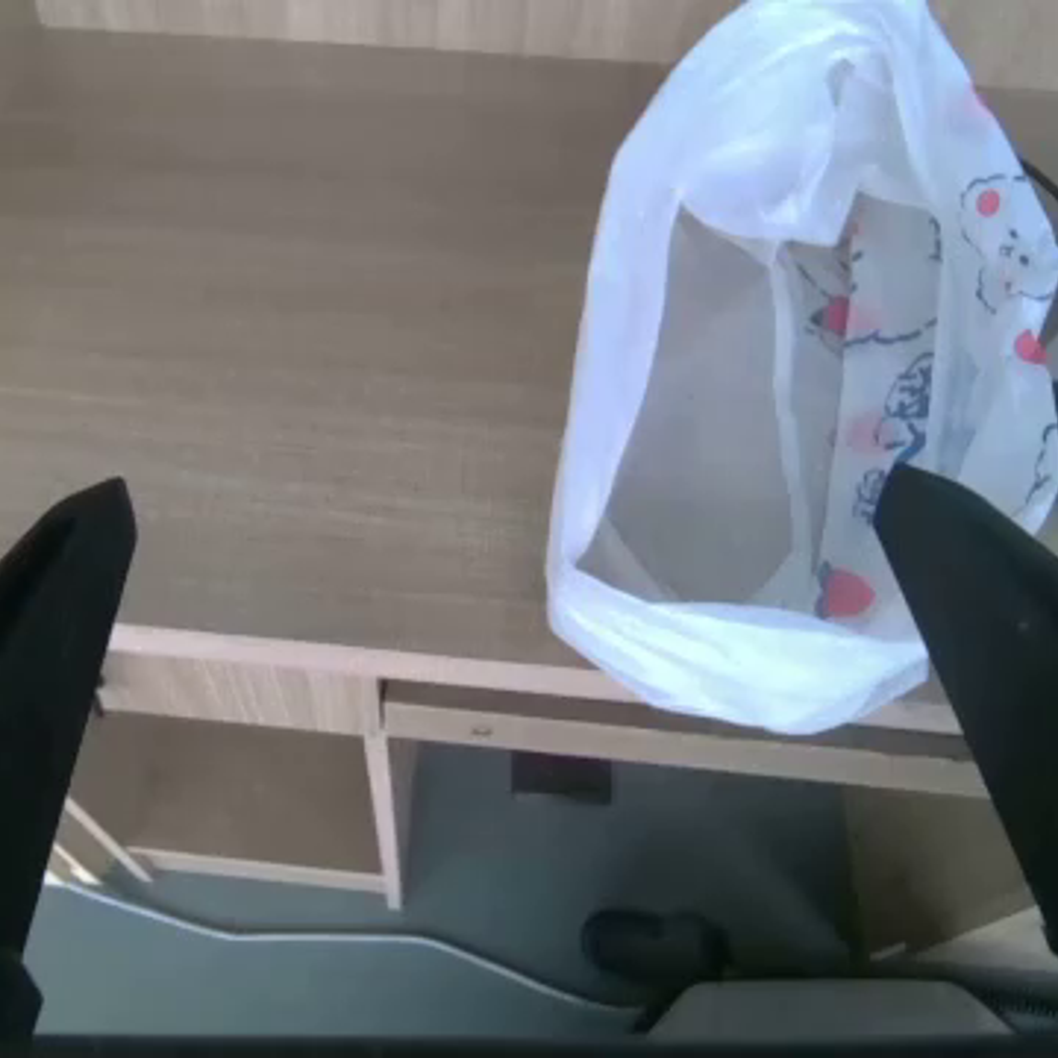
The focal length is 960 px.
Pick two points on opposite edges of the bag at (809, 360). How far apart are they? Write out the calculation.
Actual span: about 19.6 cm
Edge pixels: (579, 324), (1052, 398)
Span in pixels = sqrt((1052 - 579)^2 + (398 - 324)^2) = 479 px
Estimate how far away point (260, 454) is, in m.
0.476
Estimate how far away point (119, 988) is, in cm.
99.2
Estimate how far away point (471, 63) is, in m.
0.664
